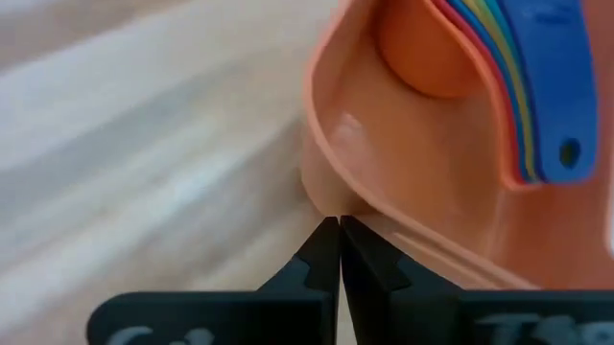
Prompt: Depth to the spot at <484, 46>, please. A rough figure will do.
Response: 5 inches

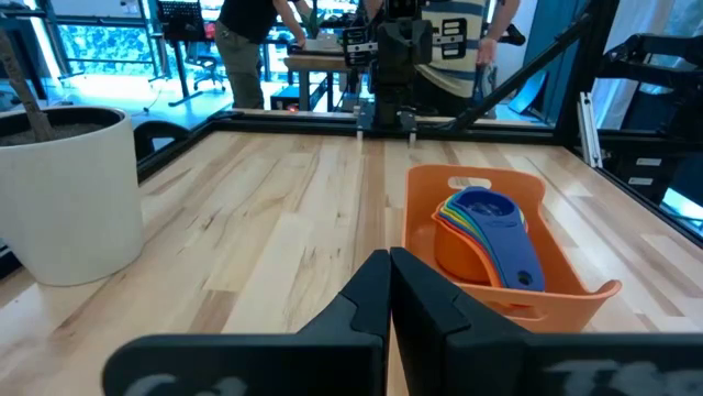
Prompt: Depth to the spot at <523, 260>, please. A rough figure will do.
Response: 11 inches

